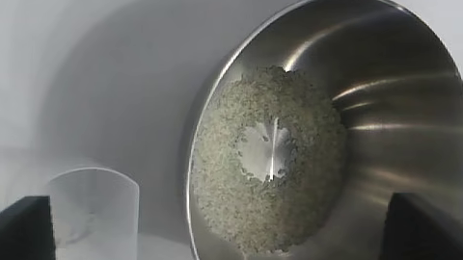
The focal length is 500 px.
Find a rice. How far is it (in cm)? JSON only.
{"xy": [268, 212], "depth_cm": 37.7}
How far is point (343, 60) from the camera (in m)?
0.365
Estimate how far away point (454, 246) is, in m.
0.093
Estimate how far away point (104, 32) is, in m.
0.324
